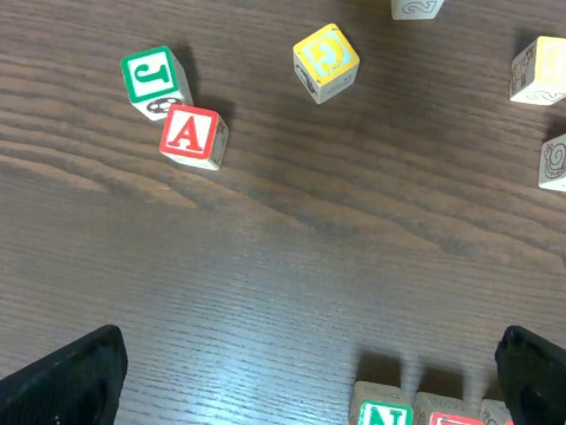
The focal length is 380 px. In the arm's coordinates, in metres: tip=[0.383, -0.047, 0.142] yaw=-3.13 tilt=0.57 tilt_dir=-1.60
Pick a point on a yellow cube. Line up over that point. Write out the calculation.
Yellow cube: at (547, 77)
Where the gripper would land: (300, 291)
Error right in the picture: about 0.146 m
Error up in the picture: about 0.129 m
Picture right, in the arm's axes = (cos(yaw), sin(yaw)) = (cos(-3.13), sin(-3.13)) = (-1.000, -0.012)
Picture up, in the arm's axes = (-sin(yaw), cos(yaw)) = (0.012, -1.000)
Move = error right * picture right + error up * picture up = 0.146 * (-1.000, -0.012) + 0.129 * (0.012, -1.000) = (-0.144, -0.131) m
Target = tip + move = (0.383, -0.047) + (-0.144, -0.131) = (0.239, -0.178) m
Distance to move = sqrt((-0.144)^2 + (-0.131)^2) = 0.195 m
Lined up before the move (within 0.02 m)? 0.195 >= 0.02, so no
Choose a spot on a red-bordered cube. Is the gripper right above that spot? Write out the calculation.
Red-bordered cube: at (196, 131)
Where the gripper would land: (300, 291)
Error right in the picture: about -0.062 m
Error up in the picture: about 0.094 m
Picture right, in the arm's axes = (cos(yaw), sin(yaw)) = (cos(-3.13), sin(-3.13)) = (-1.000, -0.012)
Picture up, in the arm's axes = (-sin(yaw), cos(yaw)) = (0.012, -1.000)
Move = error right * picture right + error up * picture up = -0.062 * (-1.000, -0.012) + 0.094 * (0.012, -1.000) = (0.063, -0.093) m
Target = tip + move = (0.383, -0.047) + (0.063, -0.093) = (0.446, -0.140) m
Distance to move = sqrt(0.063^2 + (-0.093)^2) = 0.112 m
Lined up (within 0.02 m)? 0.112 >= 0.02, so no
